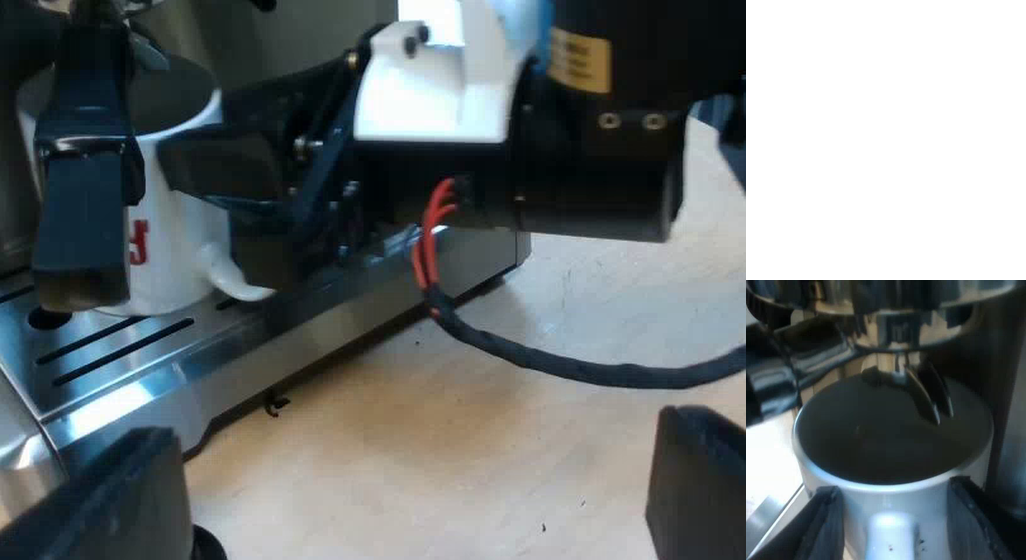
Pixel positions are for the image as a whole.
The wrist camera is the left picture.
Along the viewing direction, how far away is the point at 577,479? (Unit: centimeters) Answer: 37.6 centimeters.
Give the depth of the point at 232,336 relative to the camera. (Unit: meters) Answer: It's about 0.354 meters away.
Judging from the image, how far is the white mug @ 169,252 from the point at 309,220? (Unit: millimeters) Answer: Looks like 134 millimeters.
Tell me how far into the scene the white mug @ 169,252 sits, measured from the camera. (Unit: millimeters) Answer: Roughly 344 millimeters from the viewpoint.
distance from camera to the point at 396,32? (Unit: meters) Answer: Maybe 0.256 meters.
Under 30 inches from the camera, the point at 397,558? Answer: Yes
